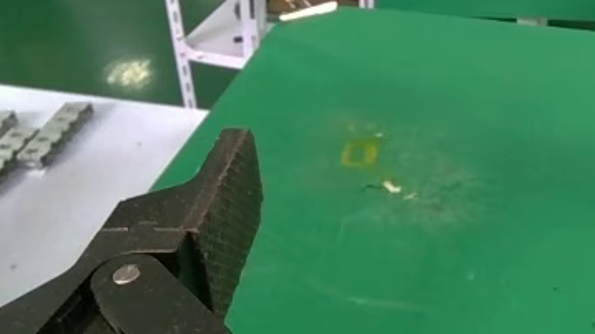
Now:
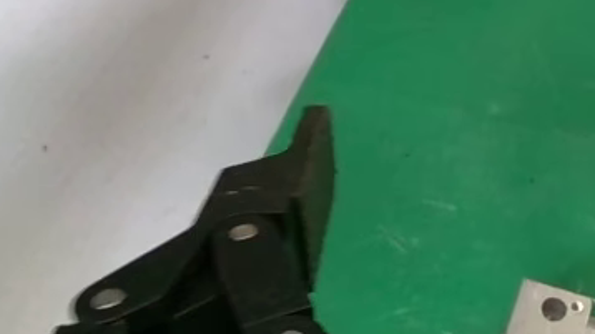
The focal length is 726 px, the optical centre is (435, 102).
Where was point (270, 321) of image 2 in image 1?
on the gripper
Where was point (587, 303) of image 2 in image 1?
out of view
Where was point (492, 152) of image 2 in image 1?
out of view
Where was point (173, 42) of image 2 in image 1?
out of view
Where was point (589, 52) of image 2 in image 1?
out of view
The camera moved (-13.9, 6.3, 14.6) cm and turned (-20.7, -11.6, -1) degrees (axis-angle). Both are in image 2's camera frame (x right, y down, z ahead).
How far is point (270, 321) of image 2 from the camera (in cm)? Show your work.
Match in image 1: it moves with the camera, so can't triangulate
Depth ~ 9.7 cm
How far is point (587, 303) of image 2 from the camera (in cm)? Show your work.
Match in image 1: out of view, so can't triangulate
Depth ~ 23.7 cm
